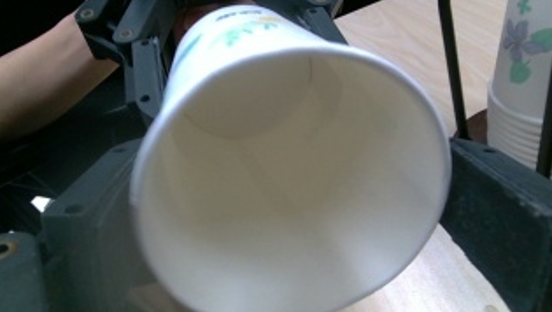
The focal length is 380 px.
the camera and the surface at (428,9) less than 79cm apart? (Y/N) Y.
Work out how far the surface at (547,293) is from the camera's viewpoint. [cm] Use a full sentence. The surface at (547,293) appears at a camera distance of 6.5cm.
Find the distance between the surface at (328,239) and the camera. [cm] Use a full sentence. The camera is separated from the surface at (328,239) by 10.9cm.
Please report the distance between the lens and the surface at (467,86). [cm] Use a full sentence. The range from the camera to the surface at (467,86) is 32.5cm.
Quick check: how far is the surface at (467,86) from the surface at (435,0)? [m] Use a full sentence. The real-world distance between the surface at (467,86) and the surface at (435,0) is approximately 0.190m.
